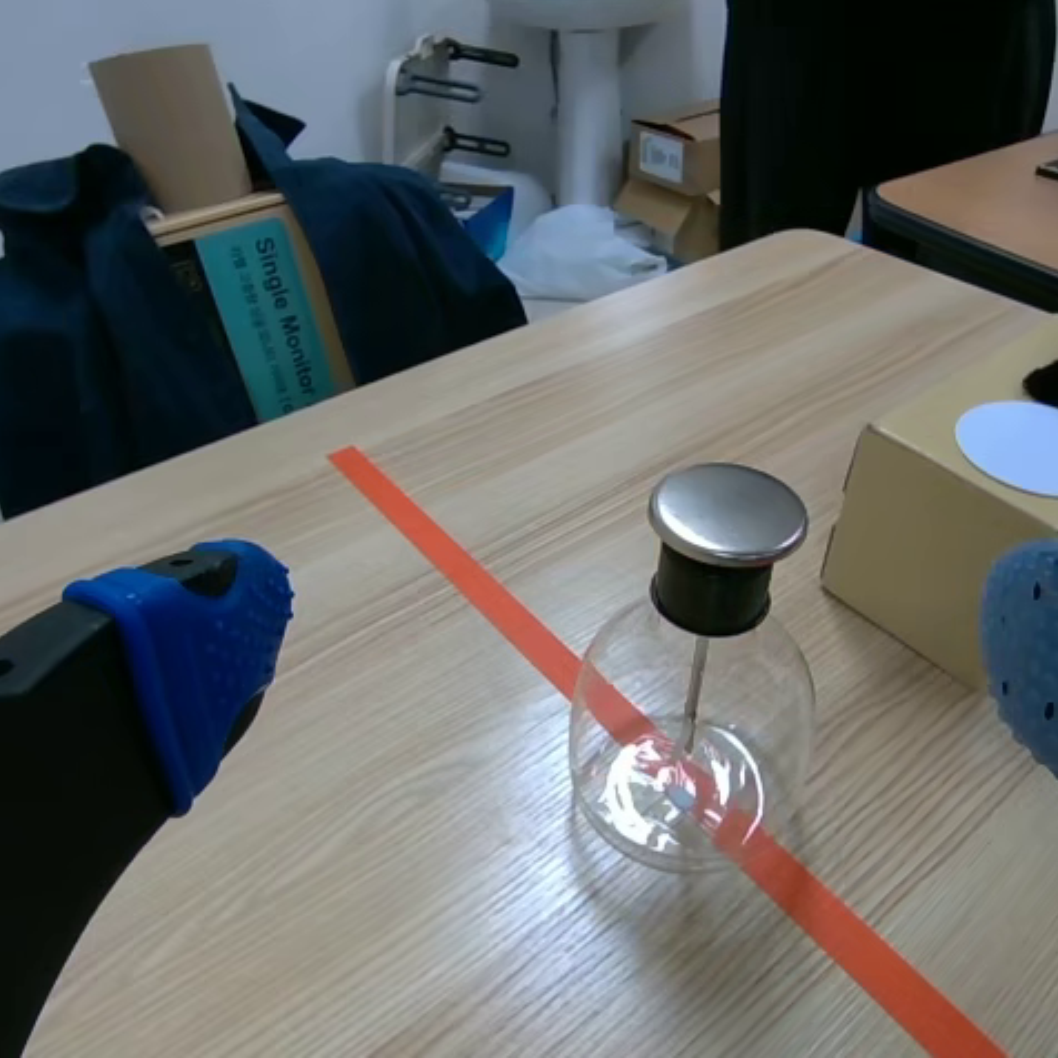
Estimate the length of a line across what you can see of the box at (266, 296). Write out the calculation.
Actual size: about 8.5 cm
Edges: (211, 325), (318, 271)
Size in pixels = sqrt((318 - 211)^2 + (325 - 271)^2) = 120 px
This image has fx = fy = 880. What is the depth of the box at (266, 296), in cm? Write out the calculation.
Distance from the camera = focal length * actual size / size in pixels = 880 * 8.5 / 120 = 62.3 cm
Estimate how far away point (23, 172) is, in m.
0.59
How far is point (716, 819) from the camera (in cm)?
32.6
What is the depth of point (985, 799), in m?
0.37
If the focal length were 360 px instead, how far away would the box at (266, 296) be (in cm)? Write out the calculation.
Distance from the camera = focal length * actual size / size in pixels = 360 * 8.5 / 120 = 25.5 cm
